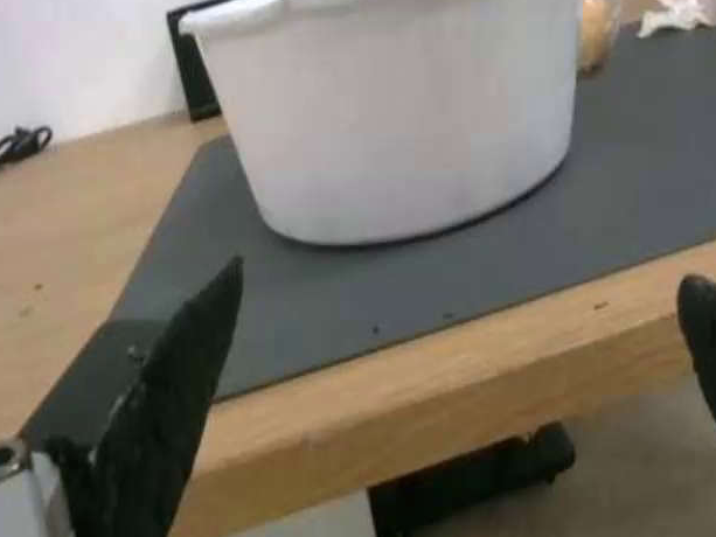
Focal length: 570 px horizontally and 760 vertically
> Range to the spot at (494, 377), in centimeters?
~19.6 centimeters.
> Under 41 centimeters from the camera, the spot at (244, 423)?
Yes.
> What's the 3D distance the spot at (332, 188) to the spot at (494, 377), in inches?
~4.4 inches.
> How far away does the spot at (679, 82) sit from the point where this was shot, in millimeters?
~383 millimeters.
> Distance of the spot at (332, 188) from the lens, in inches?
~10.6 inches.
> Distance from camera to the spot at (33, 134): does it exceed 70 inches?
No.
